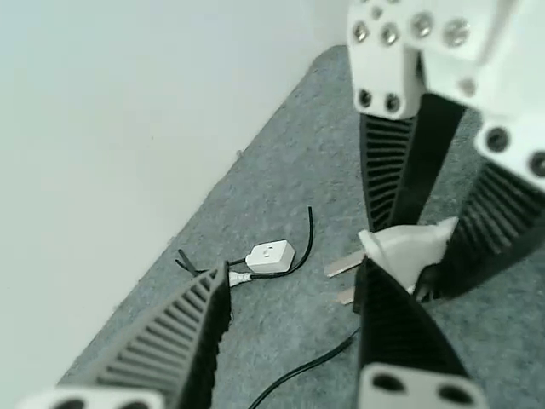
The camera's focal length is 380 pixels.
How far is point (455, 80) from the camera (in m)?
0.09
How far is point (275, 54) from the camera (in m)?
0.72
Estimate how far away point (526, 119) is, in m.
0.08
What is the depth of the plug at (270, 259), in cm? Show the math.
Actual span ≈ 3.2 cm
Edge pixels: (269, 243), (271, 271)
Span in pixels = √((271 - 269)² + (271 - 243)²) = 28 px
Depth = focal length × actual span / span in pixels = 380 × 3.2 / 28 = 43.4 cm
